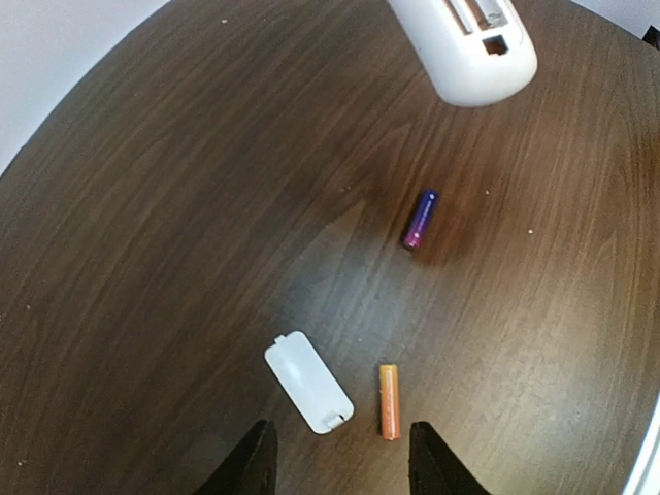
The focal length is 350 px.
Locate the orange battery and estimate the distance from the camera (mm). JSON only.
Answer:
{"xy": [389, 400], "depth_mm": 182}

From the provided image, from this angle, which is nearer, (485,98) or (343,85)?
(485,98)

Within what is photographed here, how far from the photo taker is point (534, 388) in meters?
0.18

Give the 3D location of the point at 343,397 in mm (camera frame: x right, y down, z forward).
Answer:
(3, 80, 189)

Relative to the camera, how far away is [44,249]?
24.6cm

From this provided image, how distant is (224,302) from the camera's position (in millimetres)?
217

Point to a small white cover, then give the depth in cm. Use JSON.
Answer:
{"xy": [307, 383], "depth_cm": 19.3}

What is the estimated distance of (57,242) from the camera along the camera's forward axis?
0.25 m

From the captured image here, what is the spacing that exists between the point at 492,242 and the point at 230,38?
33.9 centimetres

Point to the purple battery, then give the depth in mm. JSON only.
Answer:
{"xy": [420, 219], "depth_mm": 219}

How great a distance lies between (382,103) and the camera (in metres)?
0.27

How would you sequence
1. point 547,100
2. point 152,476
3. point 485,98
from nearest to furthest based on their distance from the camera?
point 485,98, point 152,476, point 547,100

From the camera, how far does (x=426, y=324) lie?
0.668 feet

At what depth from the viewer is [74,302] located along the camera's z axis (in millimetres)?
225

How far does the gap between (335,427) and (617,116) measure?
0.38m

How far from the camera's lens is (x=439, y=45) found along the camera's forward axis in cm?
10.0

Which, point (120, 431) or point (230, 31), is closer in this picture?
point (120, 431)

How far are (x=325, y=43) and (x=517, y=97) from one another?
0.19 m

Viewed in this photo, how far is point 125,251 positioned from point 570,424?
13.45 inches

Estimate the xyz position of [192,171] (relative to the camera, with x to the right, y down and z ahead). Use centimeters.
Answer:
(-11.8, -6.9, 25.6)
